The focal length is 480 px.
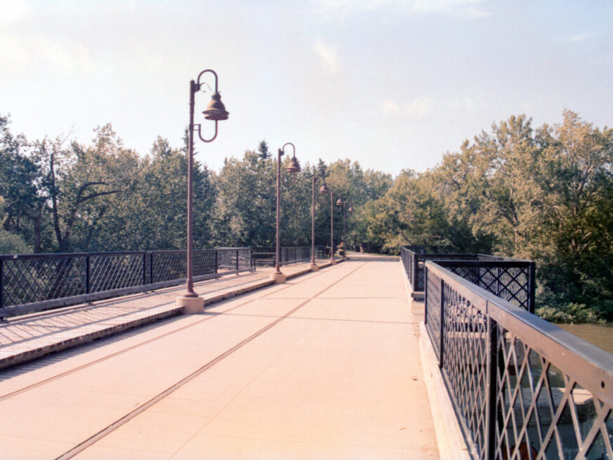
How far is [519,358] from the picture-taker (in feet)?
7.29

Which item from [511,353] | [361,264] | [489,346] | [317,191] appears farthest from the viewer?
[317,191]

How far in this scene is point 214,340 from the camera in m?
7.46

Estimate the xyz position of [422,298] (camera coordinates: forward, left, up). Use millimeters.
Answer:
(11546, -2752, -1624)

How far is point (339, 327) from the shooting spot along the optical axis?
28.6 ft

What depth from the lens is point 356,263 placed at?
37416mm

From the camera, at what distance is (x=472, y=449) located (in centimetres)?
277

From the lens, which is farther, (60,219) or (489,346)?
(60,219)

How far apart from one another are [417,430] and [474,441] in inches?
47.1

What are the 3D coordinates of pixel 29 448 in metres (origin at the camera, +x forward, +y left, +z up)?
(3.43, 2.03, -1.60)

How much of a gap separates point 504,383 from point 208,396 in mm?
3295

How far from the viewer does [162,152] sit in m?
46.7

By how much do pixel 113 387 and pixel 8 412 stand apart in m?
0.99

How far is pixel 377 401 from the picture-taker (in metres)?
4.67

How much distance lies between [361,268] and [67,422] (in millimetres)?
26477

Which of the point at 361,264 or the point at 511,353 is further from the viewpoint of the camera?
the point at 361,264

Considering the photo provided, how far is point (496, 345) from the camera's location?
2.38 meters

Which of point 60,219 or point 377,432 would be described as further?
point 60,219

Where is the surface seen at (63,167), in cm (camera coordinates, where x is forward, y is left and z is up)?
(3708, 1911, 491)

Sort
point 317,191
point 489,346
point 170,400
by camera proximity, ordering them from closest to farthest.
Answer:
point 489,346
point 170,400
point 317,191

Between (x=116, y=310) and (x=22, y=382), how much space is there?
441 centimetres

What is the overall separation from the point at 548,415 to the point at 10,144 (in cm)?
4006

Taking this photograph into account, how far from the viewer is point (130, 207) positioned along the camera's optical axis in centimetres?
3838
